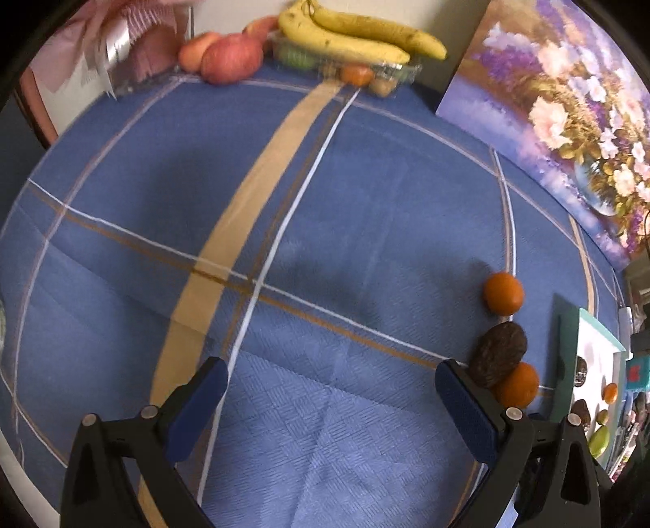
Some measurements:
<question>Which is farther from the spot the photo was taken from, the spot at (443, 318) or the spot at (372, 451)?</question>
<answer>spot at (443, 318)</answer>
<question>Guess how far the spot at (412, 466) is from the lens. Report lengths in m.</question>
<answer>0.129</answer>
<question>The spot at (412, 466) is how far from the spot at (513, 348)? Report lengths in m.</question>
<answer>0.106</answer>
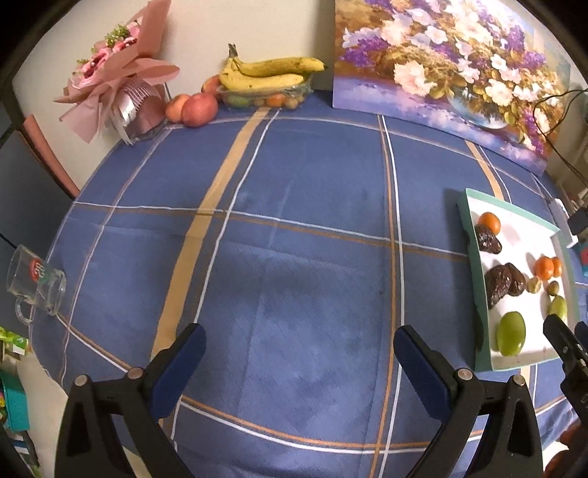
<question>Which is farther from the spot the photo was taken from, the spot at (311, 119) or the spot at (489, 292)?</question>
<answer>spot at (311, 119)</answer>
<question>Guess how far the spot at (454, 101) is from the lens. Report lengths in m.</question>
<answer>0.283</answer>
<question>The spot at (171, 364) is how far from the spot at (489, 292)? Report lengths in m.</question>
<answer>0.282</answer>
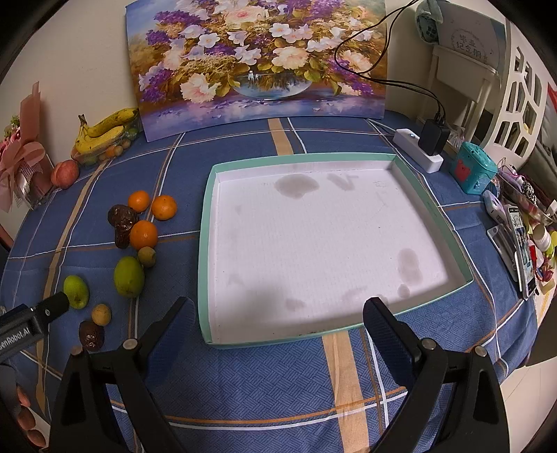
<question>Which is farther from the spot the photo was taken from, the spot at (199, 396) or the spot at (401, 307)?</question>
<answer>spot at (401, 307)</answer>
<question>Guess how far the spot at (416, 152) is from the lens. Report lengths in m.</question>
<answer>0.337</answer>
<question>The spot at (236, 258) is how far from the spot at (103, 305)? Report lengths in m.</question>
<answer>0.176</answer>
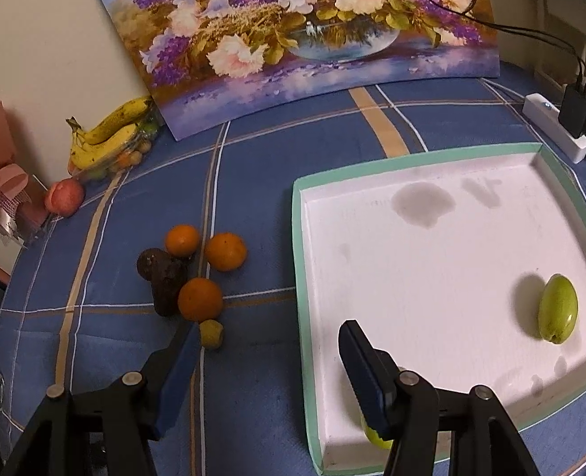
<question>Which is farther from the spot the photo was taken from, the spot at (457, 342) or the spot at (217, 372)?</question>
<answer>spot at (217, 372)</answer>
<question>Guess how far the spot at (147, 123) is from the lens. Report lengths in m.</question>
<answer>0.420</answer>
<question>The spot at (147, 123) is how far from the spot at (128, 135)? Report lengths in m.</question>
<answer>0.050</answer>
